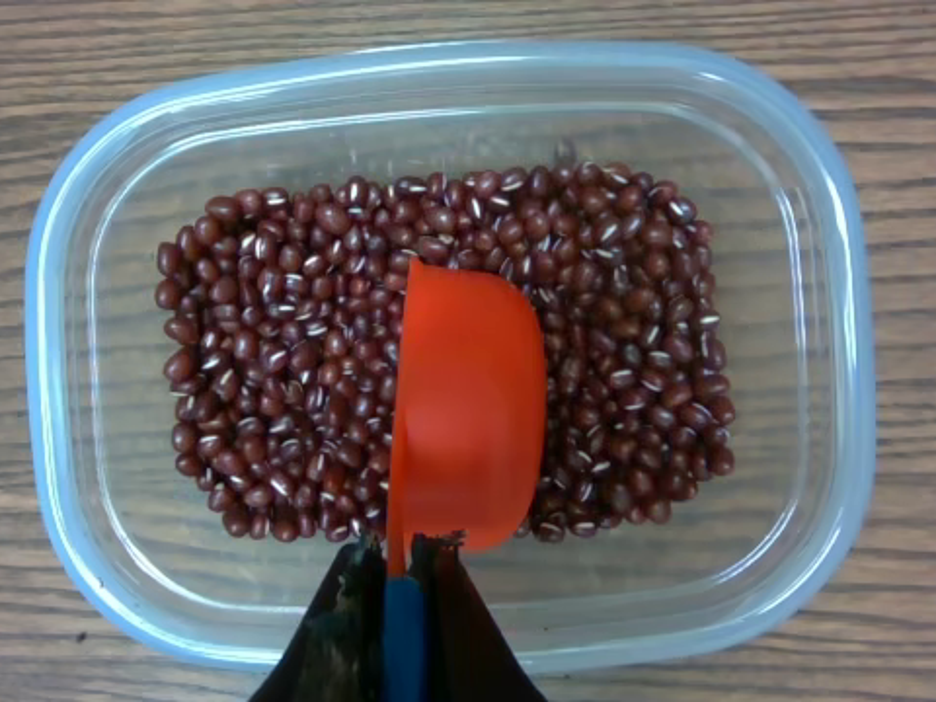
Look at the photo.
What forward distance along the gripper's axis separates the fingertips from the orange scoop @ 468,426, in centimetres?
About 2.4 cm
